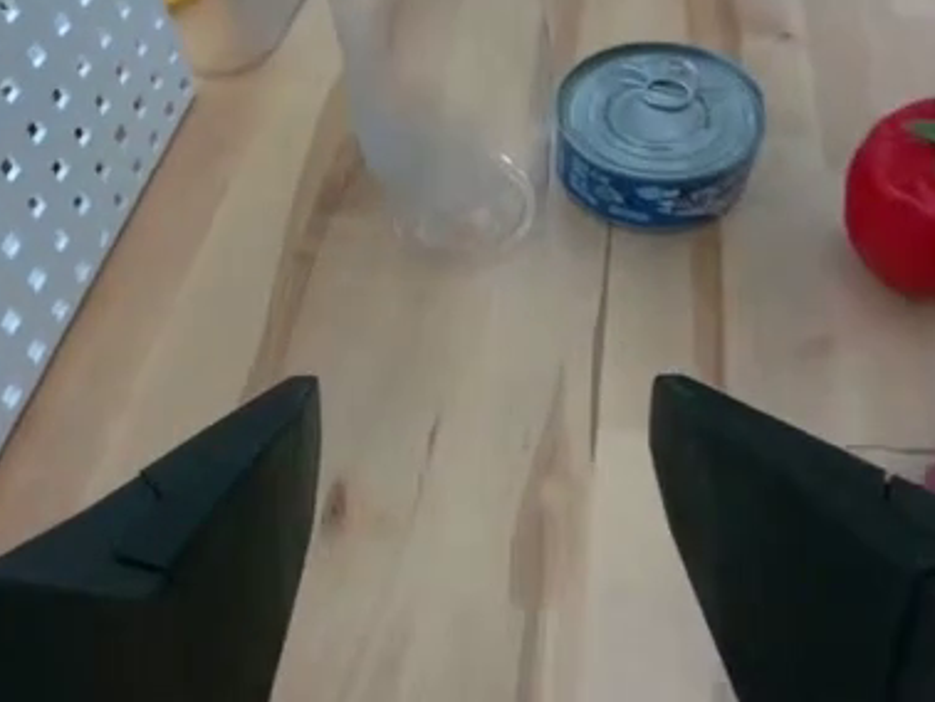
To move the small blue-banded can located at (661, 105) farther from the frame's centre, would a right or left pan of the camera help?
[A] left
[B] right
A
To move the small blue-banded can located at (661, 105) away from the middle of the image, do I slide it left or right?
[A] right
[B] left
A
